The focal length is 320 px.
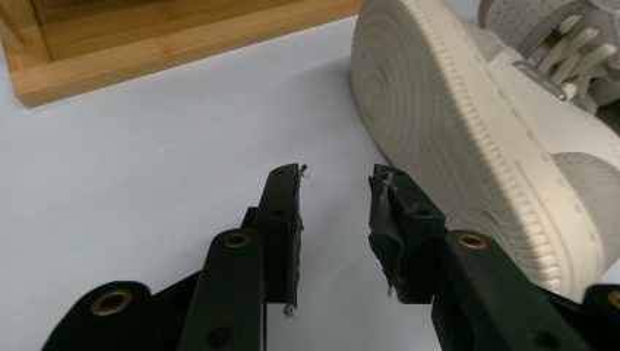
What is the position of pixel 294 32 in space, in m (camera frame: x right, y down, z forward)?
(-0.011, -0.105, 0.234)

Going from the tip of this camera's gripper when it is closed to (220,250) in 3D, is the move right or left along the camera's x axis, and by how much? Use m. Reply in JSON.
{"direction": "left", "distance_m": 0.029}

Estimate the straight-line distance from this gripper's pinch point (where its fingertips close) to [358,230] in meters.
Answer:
0.05

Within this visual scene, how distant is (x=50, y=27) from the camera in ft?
0.66

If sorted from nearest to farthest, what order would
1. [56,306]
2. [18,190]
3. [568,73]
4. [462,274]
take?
[462,274] < [56,306] < [18,190] < [568,73]

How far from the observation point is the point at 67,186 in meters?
0.15

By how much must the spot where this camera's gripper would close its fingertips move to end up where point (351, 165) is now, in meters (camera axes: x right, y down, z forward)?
(0.013, -0.013, 0.060)

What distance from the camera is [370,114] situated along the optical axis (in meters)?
0.18

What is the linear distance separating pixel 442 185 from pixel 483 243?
0.06 metres

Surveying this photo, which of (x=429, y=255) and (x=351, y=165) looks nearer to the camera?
(x=429, y=255)

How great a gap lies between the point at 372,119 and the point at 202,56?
0.388 ft

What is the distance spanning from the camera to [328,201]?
161mm

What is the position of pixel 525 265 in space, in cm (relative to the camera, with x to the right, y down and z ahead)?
(6.6, 2.7, 9.6)

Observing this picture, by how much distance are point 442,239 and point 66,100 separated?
206 millimetres

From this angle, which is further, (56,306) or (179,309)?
(56,306)

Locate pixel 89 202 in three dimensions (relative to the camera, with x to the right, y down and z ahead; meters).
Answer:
(-0.103, 0.012, 0.147)

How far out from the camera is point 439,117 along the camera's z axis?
0.402 ft

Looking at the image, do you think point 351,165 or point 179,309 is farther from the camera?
point 351,165

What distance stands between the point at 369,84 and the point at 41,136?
0.571 ft

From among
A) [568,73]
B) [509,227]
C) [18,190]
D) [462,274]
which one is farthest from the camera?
[568,73]

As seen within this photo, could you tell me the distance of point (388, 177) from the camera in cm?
9.7

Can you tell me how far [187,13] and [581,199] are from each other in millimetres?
247

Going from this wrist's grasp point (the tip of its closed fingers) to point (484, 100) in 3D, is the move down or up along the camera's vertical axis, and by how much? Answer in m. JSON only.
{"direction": "up", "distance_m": 0.034}

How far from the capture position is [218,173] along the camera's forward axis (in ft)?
0.53

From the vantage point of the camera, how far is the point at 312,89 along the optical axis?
0.20 m

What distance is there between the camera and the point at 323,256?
0.14m

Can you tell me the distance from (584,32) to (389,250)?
18.7 cm
